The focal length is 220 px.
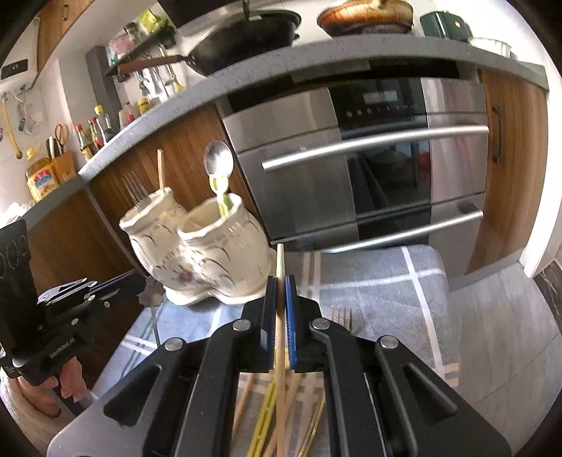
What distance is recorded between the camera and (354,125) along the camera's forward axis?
1.135ft

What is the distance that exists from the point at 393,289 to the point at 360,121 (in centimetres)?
29.6

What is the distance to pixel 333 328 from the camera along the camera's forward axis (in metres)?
0.08

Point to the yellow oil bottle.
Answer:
(41, 179)

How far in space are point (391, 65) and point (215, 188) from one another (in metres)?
0.47

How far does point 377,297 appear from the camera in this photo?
208 mm

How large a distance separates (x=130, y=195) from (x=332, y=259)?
0.51 metres

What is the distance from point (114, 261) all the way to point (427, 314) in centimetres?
74.8

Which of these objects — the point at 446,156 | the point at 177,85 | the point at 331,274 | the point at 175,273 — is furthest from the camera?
the point at 177,85

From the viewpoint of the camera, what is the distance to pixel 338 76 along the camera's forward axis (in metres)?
0.38

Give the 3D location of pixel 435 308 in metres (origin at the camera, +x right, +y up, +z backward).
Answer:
(0.159, -0.078, -0.166)

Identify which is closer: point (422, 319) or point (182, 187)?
point (422, 319)

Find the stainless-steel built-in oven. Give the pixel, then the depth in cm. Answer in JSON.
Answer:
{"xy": [379, 102], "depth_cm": 31.3}

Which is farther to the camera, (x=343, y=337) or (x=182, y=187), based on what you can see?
(x=182, y=187)

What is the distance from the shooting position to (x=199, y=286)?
26.3 cm

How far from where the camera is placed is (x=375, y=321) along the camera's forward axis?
0.613ft

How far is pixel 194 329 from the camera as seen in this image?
249 mm

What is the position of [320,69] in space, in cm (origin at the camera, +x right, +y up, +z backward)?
(9.2, 35.3, -37.2)

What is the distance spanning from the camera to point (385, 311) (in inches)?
7.48
